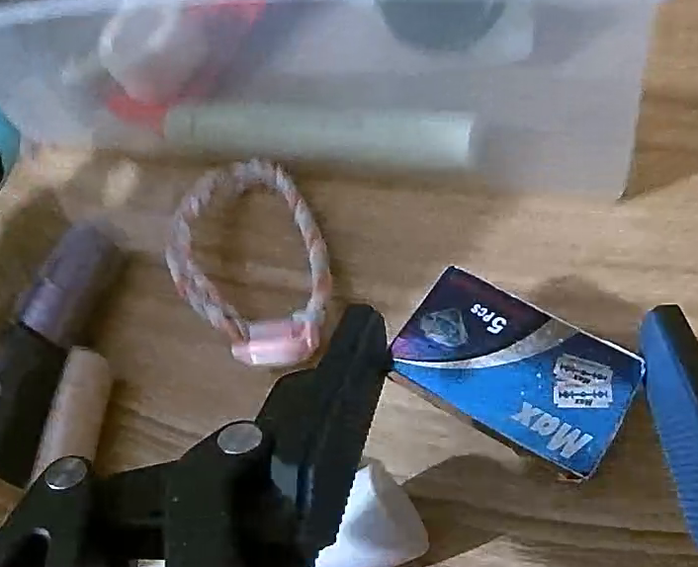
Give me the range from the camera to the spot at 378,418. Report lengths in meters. 0.146m
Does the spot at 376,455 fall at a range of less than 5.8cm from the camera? Nope
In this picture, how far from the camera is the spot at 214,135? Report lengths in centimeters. 19.0cm
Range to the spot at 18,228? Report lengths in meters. 0.227m
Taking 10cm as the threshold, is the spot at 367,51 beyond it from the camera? Yep
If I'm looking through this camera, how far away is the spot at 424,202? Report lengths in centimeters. 17.1cm
